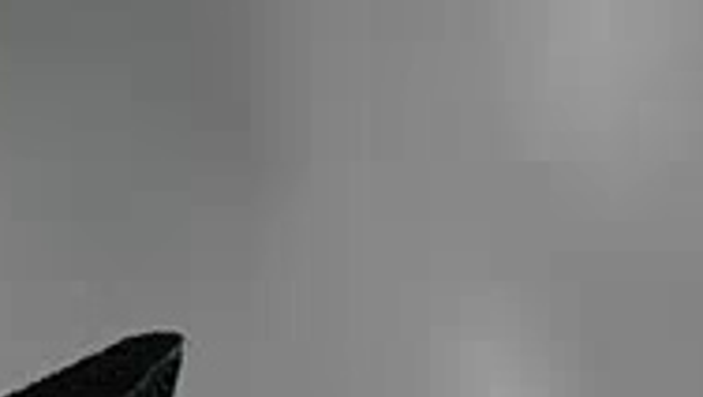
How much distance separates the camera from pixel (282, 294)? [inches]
Approx. 14.3 inches.
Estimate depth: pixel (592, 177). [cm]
Approx. 37.8 centimeters.
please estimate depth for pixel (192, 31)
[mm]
Approx. 258 millimeters.
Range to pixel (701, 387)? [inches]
Approx. 24.3 inches.
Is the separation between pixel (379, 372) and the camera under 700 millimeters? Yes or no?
Yes.
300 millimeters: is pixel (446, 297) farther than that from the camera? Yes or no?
Yes.
